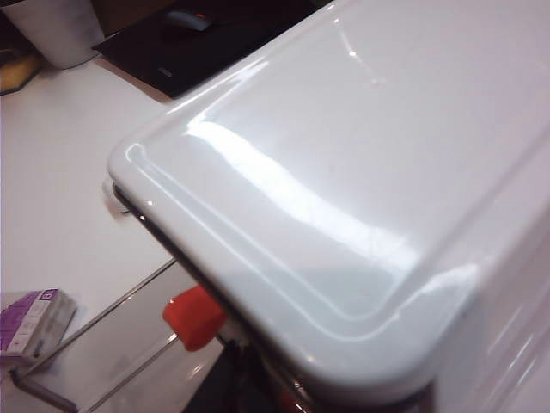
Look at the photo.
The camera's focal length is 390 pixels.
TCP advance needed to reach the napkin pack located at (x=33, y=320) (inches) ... 5
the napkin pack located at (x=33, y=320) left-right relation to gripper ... left
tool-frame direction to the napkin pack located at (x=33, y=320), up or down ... down
